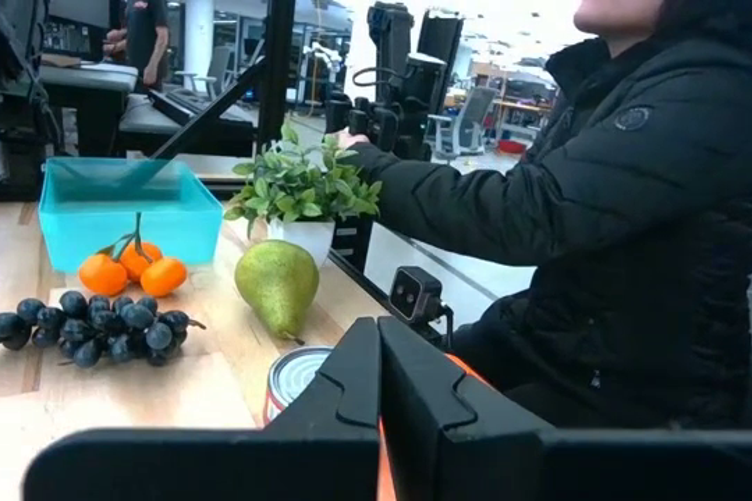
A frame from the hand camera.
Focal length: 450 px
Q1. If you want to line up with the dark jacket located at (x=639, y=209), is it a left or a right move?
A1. Right, no doubt.

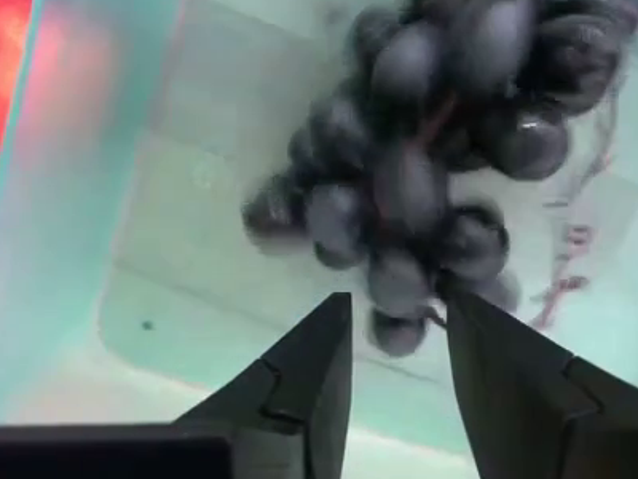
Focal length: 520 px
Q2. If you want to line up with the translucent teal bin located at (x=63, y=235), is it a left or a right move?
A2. Left, no doubt.

